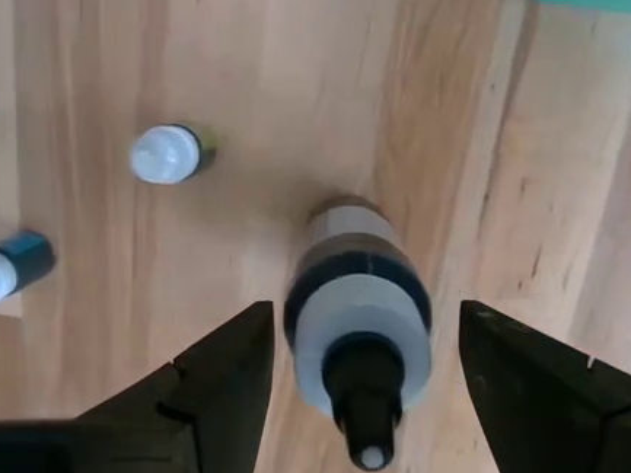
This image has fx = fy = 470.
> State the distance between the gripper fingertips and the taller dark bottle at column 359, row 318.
0.7 in
